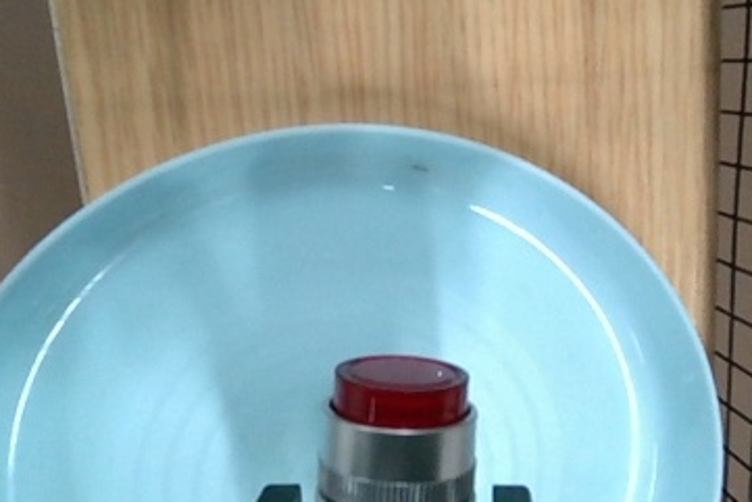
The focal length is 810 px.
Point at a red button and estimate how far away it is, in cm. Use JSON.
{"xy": [388, 390], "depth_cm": 13.3}
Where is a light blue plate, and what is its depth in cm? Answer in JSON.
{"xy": [138, 380], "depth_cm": 18.7}
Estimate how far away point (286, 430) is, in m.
0.199
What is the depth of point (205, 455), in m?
0.197
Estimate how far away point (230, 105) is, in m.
0.180
